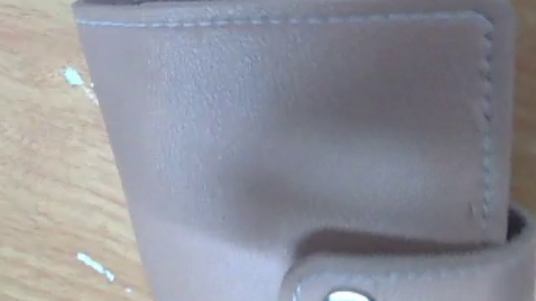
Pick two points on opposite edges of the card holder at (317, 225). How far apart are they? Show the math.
Real span: about 7.4 cm
Edge pixels: (141, 253), (524, 216)
Apparent span = sqrt((524 - 141)^2 + (253 - 216)^2) = 385 px
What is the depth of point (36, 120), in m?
0.151
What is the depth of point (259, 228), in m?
0.108
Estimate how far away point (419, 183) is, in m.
0.095
